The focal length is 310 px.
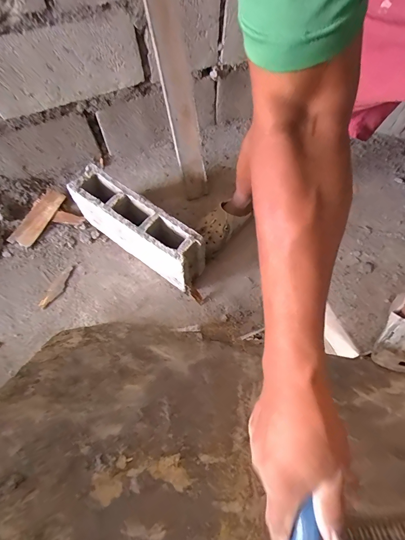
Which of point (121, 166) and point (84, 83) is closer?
point (84, 83)

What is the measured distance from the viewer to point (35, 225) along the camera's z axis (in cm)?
104.1

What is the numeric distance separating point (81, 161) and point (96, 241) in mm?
327

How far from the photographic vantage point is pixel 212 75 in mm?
1011

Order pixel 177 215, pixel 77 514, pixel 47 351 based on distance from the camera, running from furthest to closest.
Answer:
pixel 177 215
pixel 47 351
pixel 77 514

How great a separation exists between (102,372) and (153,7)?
77.0 centimetres

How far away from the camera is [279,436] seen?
0.260 m

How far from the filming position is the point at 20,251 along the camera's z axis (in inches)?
39.40

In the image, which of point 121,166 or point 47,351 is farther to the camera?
point 121,166

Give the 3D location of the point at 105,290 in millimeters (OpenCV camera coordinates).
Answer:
(-301, 63, 945)

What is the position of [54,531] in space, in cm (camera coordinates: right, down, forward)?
(-17.9, 31.7, 37.2)

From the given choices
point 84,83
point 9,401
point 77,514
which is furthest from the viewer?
point 84,83

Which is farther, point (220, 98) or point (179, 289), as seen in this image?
point (220, 98)

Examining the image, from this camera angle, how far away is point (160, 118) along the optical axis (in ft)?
3.560

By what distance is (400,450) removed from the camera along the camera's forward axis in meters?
0.520

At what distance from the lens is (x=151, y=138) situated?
1.129m

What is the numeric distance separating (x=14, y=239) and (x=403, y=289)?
1241 mm

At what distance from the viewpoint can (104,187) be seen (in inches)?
34.26

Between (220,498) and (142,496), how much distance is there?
10.7 cm

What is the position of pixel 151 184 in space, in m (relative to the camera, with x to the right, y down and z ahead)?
(-0.187, -0.313, 1.120)

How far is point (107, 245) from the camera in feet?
3.315

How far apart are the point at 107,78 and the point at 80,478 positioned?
3.099 ft

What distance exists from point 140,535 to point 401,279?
3.111 feet
